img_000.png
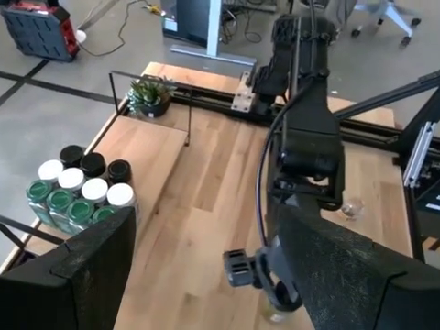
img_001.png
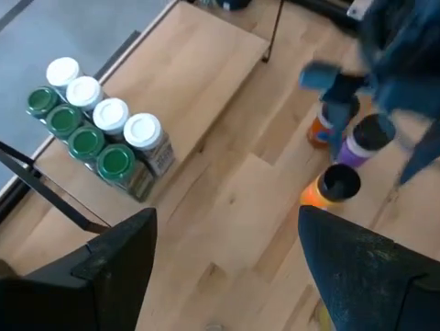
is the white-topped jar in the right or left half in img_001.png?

left

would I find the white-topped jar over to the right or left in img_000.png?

left

